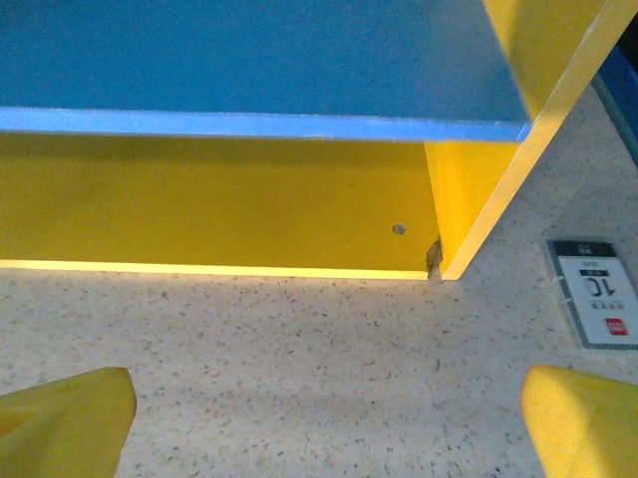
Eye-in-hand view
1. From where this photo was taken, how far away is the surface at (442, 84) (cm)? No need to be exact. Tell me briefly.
Depth: 18 cm.
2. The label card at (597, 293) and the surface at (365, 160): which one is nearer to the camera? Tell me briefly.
Looks like the label card at (597, 293).
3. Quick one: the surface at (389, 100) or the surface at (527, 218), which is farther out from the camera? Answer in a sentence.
The surface at (527, 218) lies farther out.
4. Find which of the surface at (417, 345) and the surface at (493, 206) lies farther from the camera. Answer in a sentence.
The surface at (417, 345), it's more distant.
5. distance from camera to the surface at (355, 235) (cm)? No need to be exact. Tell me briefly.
Maybe 29 cm.
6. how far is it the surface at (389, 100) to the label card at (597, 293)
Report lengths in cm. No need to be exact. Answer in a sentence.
They're about 21 cm apart.
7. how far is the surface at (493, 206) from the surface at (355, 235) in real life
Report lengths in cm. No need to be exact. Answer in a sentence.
I get 10 cm.
